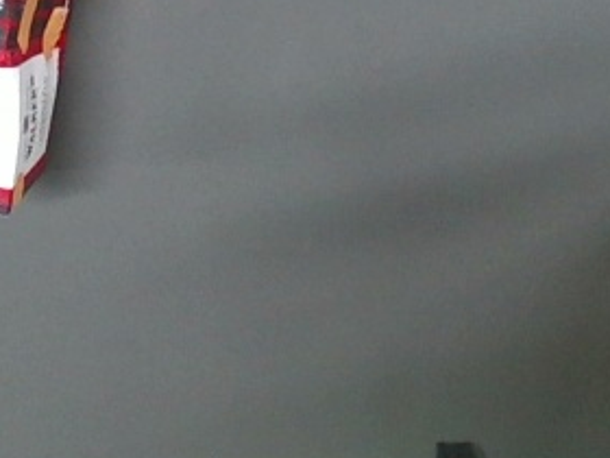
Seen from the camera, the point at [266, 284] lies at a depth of 64 cm.
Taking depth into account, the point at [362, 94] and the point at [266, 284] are 16 cm apart.
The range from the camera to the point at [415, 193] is 63 cm.
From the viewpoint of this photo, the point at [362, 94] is 60 cm away.
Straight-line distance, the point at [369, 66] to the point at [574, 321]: 27 cm.
